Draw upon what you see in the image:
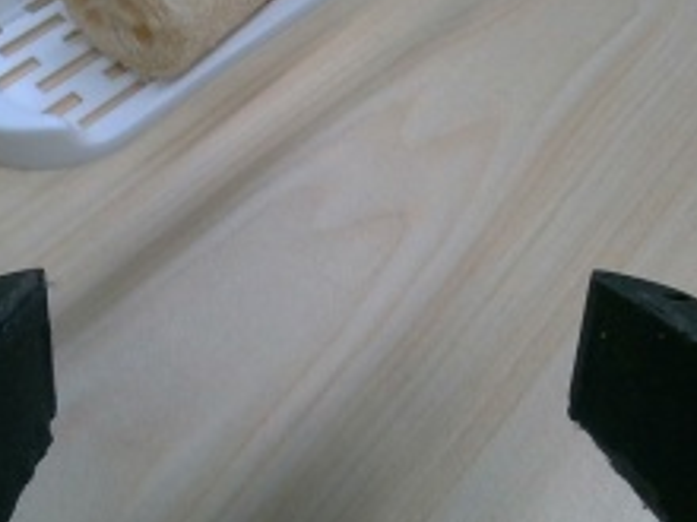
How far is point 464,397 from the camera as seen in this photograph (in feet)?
0.505

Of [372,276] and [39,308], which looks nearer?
[39,308]

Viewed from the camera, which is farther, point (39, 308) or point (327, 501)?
point (327, 501)

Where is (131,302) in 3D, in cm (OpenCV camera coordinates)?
(-5.0, 0.9, 15.2)

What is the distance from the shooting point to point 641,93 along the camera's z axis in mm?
208

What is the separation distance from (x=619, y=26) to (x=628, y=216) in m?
0.071

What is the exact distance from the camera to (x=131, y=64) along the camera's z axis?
0.177m

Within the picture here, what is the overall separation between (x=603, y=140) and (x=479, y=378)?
0.081m

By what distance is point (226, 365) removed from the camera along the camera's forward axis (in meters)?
0.148

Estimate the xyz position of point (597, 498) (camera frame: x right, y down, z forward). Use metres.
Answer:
(0.050, 0.049, 0.148)

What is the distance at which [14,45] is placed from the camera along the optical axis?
18.1 centimetres

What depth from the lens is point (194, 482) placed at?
0.136 meters

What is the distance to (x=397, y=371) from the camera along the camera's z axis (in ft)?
0.507

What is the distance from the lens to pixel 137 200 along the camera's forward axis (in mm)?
165

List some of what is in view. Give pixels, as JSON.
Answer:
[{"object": "dish", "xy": [42, 109]}]

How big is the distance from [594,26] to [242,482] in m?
0.171

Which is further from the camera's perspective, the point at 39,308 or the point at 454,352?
the point at 454,352

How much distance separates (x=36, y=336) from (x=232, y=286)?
73 mm
